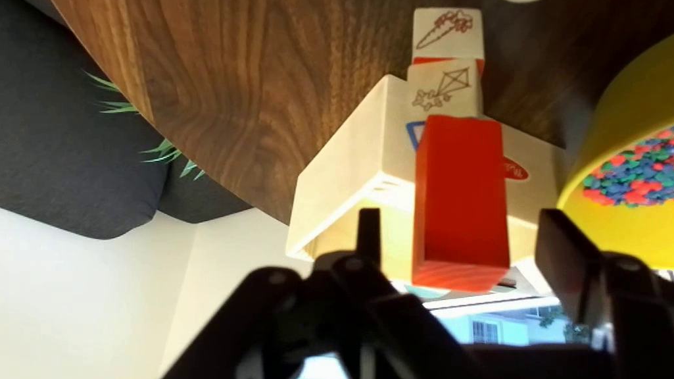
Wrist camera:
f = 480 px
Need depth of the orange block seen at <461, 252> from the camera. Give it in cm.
15.7
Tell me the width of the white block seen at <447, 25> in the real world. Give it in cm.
3.0
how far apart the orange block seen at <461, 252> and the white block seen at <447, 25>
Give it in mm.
105
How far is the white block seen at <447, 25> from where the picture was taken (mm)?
209
